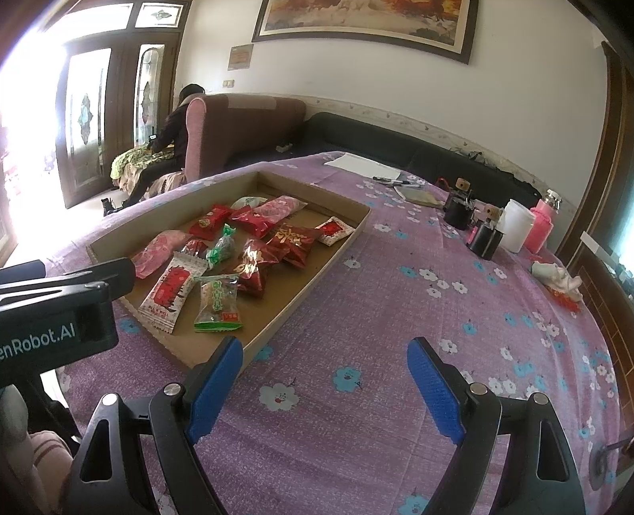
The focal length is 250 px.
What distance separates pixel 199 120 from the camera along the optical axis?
1.09 m

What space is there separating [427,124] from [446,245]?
1516 millimetres

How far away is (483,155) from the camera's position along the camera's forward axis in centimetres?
131.6

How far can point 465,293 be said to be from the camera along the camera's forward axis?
10.92 inches

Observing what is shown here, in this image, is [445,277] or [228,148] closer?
[445,277]

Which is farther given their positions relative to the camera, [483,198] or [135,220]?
[483,198]

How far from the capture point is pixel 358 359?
180 mm

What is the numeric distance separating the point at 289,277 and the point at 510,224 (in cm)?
50.2

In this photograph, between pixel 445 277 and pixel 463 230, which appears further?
pixel 463 230

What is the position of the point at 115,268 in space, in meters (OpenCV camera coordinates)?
(-0.096, 0.003, 0.087)

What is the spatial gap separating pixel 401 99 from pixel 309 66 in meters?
0.82

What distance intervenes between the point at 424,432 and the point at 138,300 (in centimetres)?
25.7

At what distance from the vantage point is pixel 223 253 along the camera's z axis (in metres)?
0.23

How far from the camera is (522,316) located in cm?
25.6

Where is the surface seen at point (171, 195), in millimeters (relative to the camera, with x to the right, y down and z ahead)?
(-231, -101, 333)

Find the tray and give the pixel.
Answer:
(349, 233)

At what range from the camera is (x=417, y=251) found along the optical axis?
337 millimetres

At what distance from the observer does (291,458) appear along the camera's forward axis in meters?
0.11
